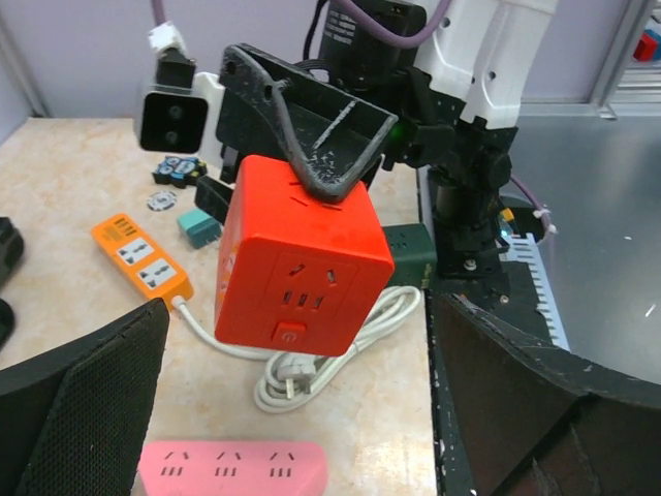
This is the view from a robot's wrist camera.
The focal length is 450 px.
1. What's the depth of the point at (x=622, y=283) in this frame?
Approximately 0.494 m
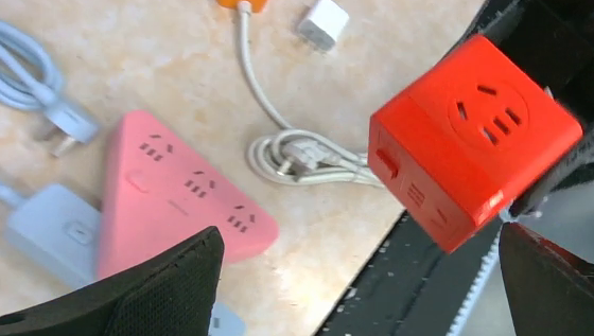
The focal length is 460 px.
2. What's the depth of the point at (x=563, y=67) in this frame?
Approximately 0.215 m
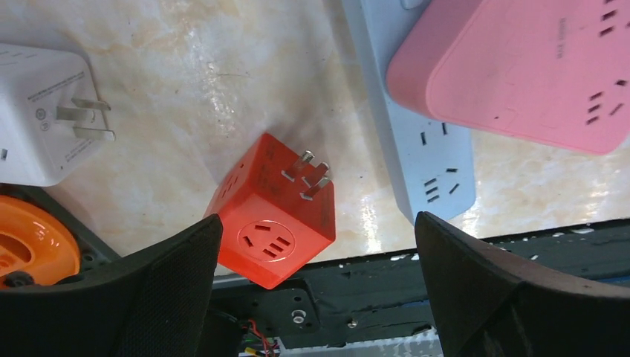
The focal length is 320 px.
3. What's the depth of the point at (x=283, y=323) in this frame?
Approximately 0.308 m
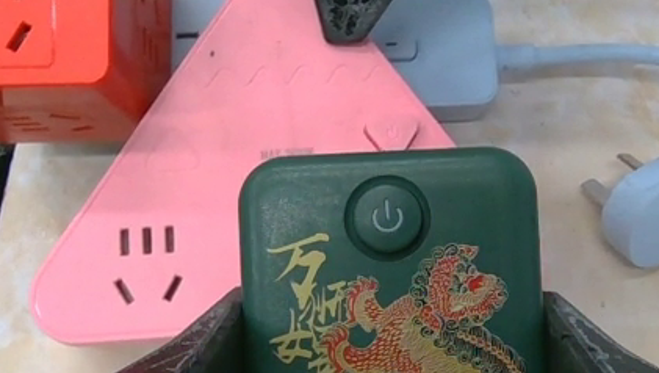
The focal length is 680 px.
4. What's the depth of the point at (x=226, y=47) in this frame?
Approximately 0.213 m
